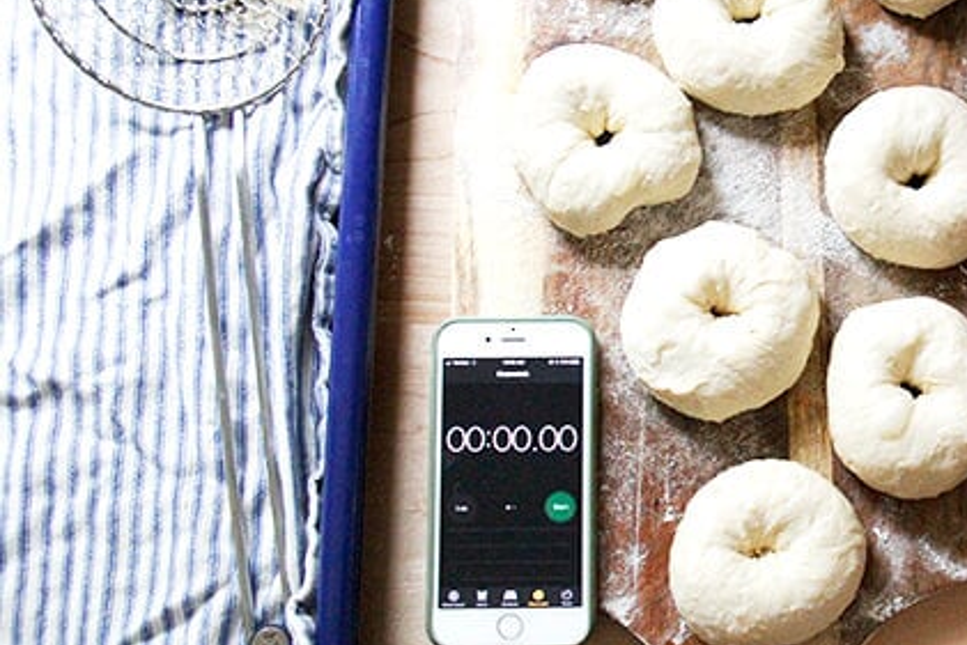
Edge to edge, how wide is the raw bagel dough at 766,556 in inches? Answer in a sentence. The real-world width of the raw bagel dough at 766,556 is close to 3.4 inches.
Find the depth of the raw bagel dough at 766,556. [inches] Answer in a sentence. The image puts the raw bagel dough at 766,556 at a depth of 36.6 inches.
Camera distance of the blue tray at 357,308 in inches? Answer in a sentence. As far as I can tell, the blue tray at 357,308 is 37.5 inches from the camera.
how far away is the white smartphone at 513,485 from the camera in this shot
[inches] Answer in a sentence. The depth at the white smartphone at 513,485 is 36.9 inches.
